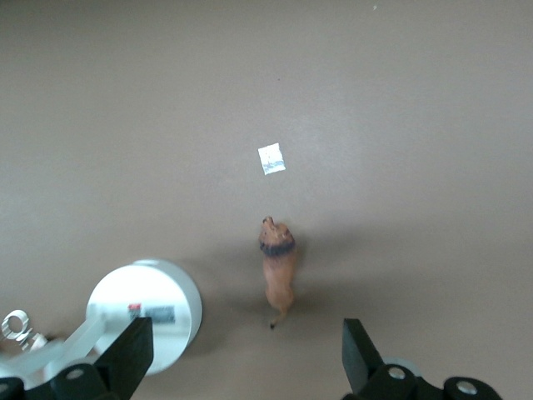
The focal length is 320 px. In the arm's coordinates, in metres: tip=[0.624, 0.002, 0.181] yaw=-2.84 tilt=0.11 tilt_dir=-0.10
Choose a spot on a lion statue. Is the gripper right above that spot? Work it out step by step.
Lion statue: at (276, 267)
Going straight down, the gripper lands at: (274, 263)
Error right in the image: about 0.003 m
Error up in the image: about -0.004 m
Image right, in the arm's axes = (cos(yaw), sin(yaw)) = (cos(-2.84), sin(-2.84)) = (-0.955, -0.297)
Image up, in the arm's axes = (-sin(yaw), cos(yaw)) = (0.297, -0.955)
Move = error right * image right + error up * image up = 0.003 * (-0.955, -0.297) + (-0.004) * (0.297, -0.955) = (-0.004, 0.003) m
New position = tip + move = (0.624, 0.002) + (-0.004, 0.003) = (0.620, 0.005) m
Distance to move = sqrt((-0.004)^2 + 0.003^2) = 0.005 m
Lined up (within 0.02 m)? 0.005 < 0.02, so yes
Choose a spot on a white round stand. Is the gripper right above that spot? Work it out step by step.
White round stand: at (151, 309)
Going straight down, the gripper lands at: (274, 263)
Error right in the image: about -0.136 m
Error up in the image: about -0.056 m
Image right, in the arm's axes = (cos(yaw), sin(yaw)) = (cos(-2.84), sin(-2.84)) = (-0.955, -0.297)
Image up, in the arm's axes = (-sin(yaw), cos(yaw)) = (0.297, -0.955)
Move = error right * image right + error up * image up = -0.136 * (-0.955, -0.297) + (-0.056) * (0.297, -0.955) = (0.113, 0.094) m
New position = tip + move = (0.624, 0.002) + (0.113, 0.094) = (0.737, 0.096) m
Distance to move = sqrt(0.113^2 + 0.094^2) = 0.147 m
Lined up (within 0.02 m)? 0.147 >= 0.02, so no
